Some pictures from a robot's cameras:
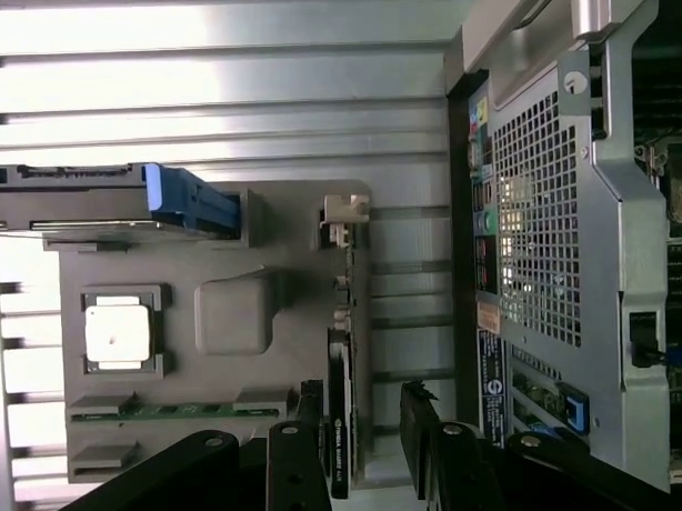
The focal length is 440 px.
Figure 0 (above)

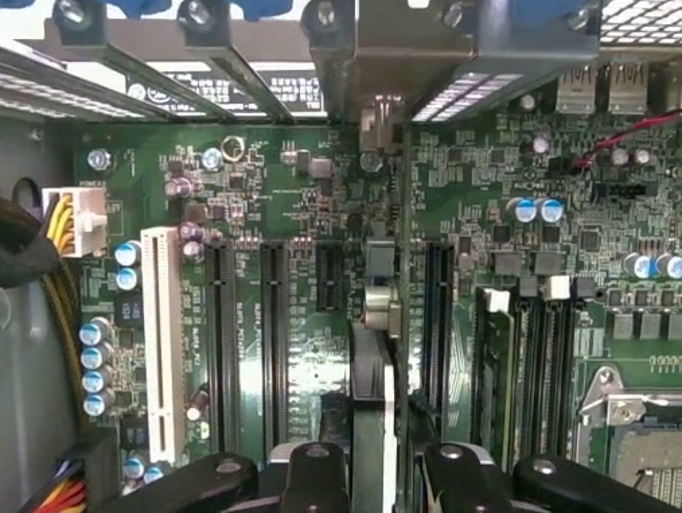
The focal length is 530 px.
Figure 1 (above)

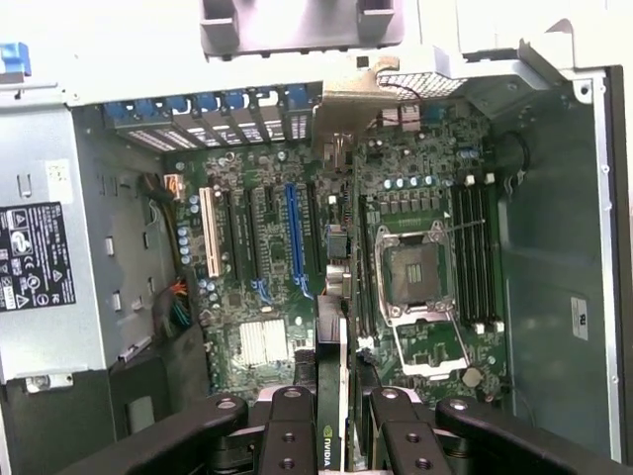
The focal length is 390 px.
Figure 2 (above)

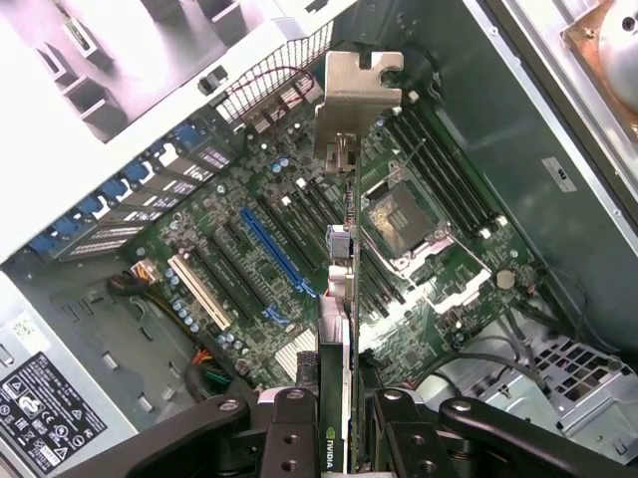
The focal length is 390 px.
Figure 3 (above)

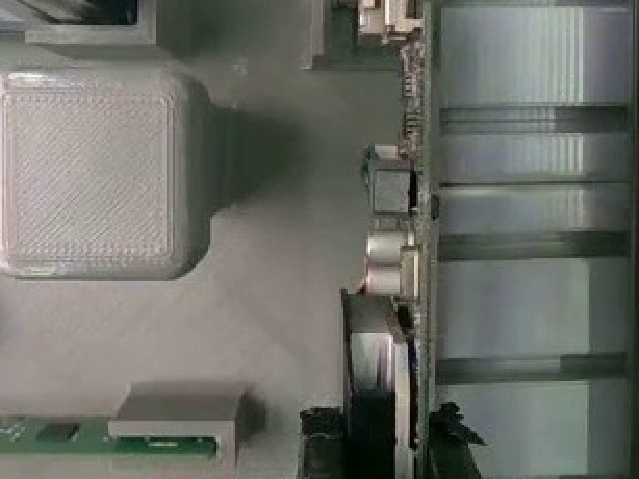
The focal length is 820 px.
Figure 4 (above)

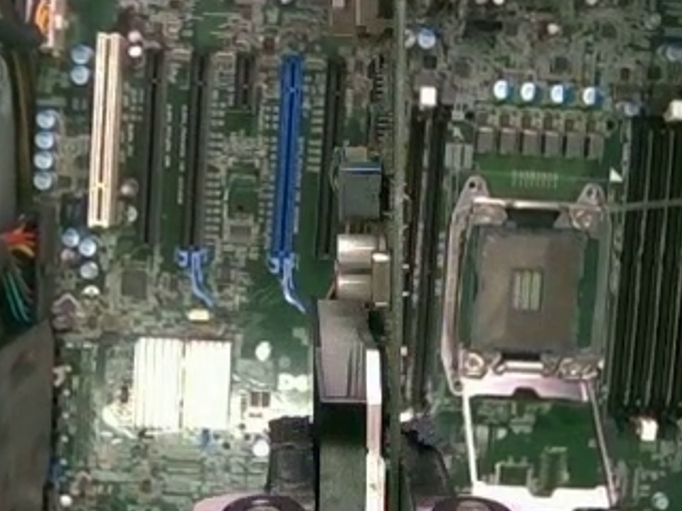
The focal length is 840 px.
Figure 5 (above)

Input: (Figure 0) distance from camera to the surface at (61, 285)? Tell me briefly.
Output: The camera is 12.0 inches from the surface at (61, 285).
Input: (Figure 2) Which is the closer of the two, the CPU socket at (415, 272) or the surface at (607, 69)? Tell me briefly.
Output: It looks like the surface at (607, 69) is nearer.
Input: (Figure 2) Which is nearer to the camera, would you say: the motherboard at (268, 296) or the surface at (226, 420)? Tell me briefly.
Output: I'd say the surface at (226, 420).
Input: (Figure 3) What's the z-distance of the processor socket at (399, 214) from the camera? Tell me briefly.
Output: About 15.3 inches from the camera.
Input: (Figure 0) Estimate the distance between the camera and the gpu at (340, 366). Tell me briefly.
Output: It's about 9.3 inches away.
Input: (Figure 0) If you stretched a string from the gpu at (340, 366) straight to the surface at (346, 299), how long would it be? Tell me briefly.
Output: ~1.4 inches
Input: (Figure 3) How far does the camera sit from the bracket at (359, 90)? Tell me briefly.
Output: The camera is 4.9 inches from the bracket at (359, 90).
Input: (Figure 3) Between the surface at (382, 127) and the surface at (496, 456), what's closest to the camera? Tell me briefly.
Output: It's the surface at (496, 456).
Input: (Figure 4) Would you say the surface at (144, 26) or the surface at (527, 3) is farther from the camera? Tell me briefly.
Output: The farther one is the surface at (527, 3).
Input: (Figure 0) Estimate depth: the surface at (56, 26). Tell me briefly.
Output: About 12.3 inches.
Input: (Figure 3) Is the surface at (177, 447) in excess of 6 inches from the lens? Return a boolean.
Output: False
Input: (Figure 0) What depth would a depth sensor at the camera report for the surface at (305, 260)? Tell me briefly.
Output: About 12.3 inches from the camera.
